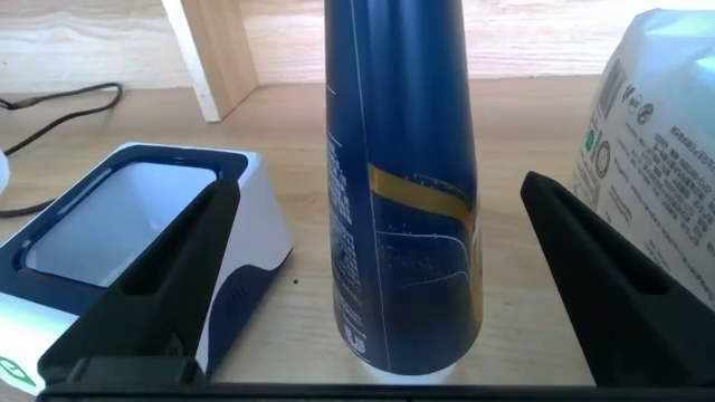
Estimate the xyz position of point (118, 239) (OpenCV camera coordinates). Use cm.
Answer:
(-11.7, 2.0, 18.0)

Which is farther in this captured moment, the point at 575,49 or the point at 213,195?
the point at 575,49

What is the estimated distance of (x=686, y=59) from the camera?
0.420 ft

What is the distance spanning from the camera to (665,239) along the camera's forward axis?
4.51 inches

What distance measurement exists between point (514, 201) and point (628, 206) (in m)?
0.090

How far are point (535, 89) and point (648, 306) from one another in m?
0.313

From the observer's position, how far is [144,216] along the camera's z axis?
0.623 feet

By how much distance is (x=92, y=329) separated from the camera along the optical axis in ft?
0.213

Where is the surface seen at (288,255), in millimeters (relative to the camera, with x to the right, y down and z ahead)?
(-37, 31, 201)

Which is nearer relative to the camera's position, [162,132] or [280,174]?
[280,174]

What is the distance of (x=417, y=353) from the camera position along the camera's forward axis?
11.0cm

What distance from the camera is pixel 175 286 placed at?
0.077 metres

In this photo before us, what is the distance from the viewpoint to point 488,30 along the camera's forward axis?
1.111ft

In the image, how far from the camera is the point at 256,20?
0.373 m

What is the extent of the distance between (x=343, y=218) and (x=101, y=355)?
5.0 centimetres

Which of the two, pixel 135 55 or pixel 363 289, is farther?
pixel 135 55

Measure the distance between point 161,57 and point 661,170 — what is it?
1.560ft

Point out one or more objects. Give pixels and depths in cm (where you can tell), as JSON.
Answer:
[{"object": "blue tube", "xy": [403, 201]}, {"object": "scanner", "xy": [123, 246], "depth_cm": 18.3}, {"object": "white packet", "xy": [655, 123], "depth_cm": 12.4}]
